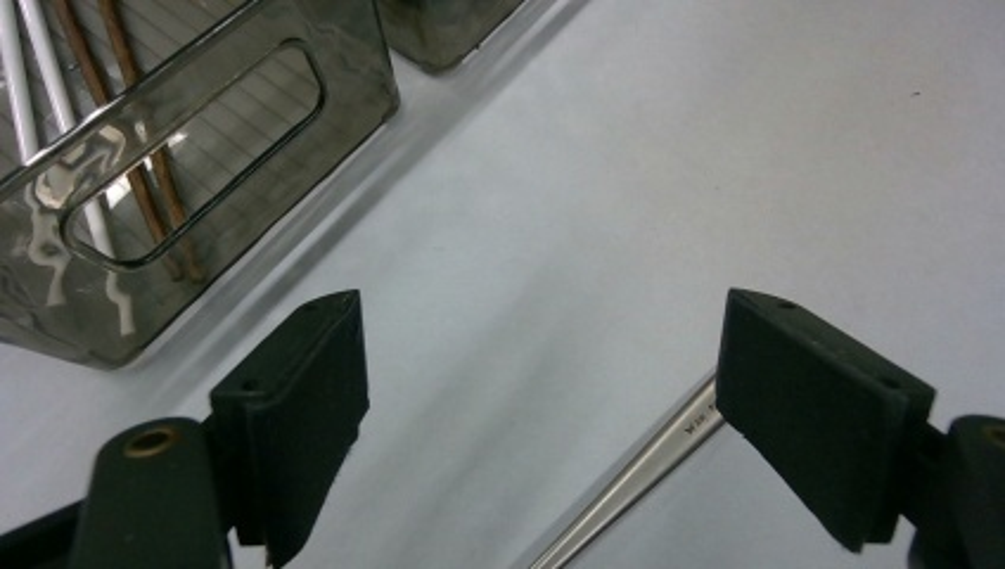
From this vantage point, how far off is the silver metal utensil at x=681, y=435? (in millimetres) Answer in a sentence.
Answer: The distance from the camera to the silver metal utensil at x=681, y=435 comes out to 164 millimetres.
